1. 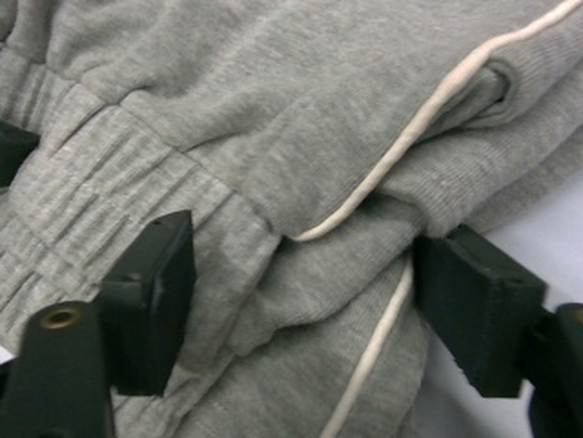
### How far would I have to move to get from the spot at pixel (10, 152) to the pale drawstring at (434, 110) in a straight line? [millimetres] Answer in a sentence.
The pale drawstring at (434, 110) lies at a distance from the spot at pixel (10, 152) of about 106 millimeters.

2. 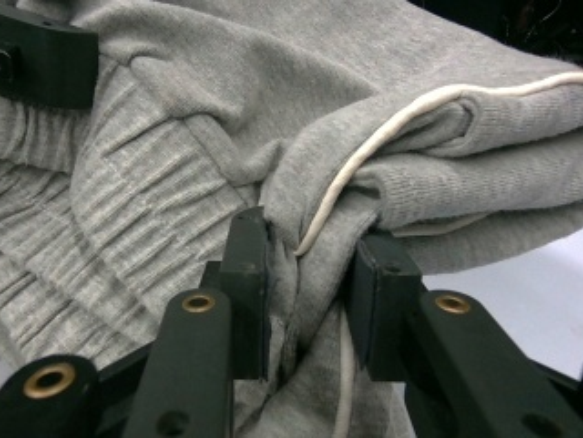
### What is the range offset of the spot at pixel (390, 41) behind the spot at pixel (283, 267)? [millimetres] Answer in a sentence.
The camera's distance to the spot at pixel (390, 41) is greater than its distance to the spot at pixel (283, 267) by 28 millimeters.

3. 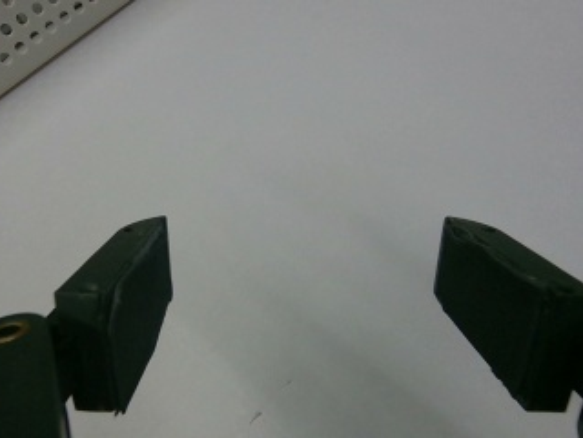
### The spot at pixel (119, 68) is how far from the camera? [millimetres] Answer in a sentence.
In camera coordinates, the spot at pixel (119, 68) has a depth of 309 millimeters.

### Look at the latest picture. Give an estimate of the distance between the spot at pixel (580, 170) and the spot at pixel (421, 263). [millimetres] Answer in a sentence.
The real-world distance between the spot at pixel (580, 170) and the spot at pixel (421, 263) is approximately 92 millimeters.

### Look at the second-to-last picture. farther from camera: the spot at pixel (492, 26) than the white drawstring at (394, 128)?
yes

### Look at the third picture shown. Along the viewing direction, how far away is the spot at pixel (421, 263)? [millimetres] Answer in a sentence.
The spot at pixel (421, 263) is at a depth of 184 millimeters.

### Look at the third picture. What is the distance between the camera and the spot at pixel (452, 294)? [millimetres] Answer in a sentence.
The distance from the camera to the spot at pixel (452, 294) comes out to 95 millimeters.

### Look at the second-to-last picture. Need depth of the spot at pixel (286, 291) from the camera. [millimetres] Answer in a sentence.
Relative to the camera, the spot at pixel (286, 291) sits at a depth of 84 millimeters.

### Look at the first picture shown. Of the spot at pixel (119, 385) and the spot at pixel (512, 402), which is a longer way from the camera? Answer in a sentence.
Between the spot at pixel (119, 385) and the spot at pixel (512, 402), the object deeper in the scene is the spot at pixel (512, 402).

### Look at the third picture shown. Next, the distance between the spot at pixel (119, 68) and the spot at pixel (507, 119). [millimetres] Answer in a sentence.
As the crow flies, the spot at pixel (119, 68) to the spot at pixel (507, 119) is 278 millimeters.

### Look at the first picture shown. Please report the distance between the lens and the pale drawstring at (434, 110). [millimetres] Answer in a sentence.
The picture puts the pale drawstring at (434, 110) at a depth of 75 millimeters.

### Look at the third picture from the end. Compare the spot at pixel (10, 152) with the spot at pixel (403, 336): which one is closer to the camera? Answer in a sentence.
When the spot at pixel (10, 152) and the spot at pixel (403, 336) are compared by distance to the camera, the closer is the spot at pixel (403, 336).

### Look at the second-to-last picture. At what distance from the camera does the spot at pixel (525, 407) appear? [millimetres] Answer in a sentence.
Along the camera's viewing axis, the spot at pixel (525, 407) is 49 millimeters out.

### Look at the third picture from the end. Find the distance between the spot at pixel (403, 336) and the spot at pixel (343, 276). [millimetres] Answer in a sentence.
Measured in 3D, the distance from the spot at pixel (403, 336) to the spot at pixel (343, 276) is 18 millimeters.

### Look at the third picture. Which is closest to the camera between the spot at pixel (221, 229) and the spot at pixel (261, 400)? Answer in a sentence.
In the comparison between the spot at pixel (221, 229) and the spot at pixel (261, 400), the closer to the camera is the spot at pixel (261, 400).

